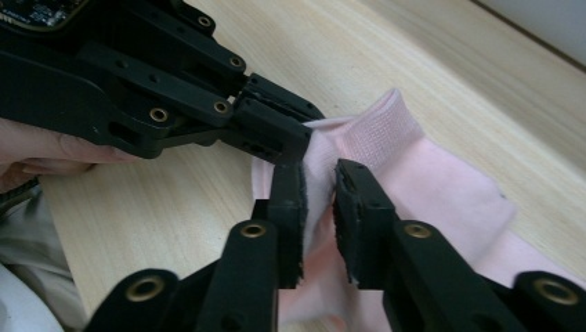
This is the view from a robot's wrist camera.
How much distance separates the camera from the pink sock at 444,181?
About 10.4 centimeters.
Does the point at 297,144 fall at a range of less than 30 centimeters from the camera? Write 1 for yes and 0 for no.
1
Can you tell me which is farther away, the point at 559,206 or the point at 161,195?
The point at 161,195.
is the point at 115,208 closer than 7.4 centimeters to the camera
Write 1 for yes and 0 for no.
0
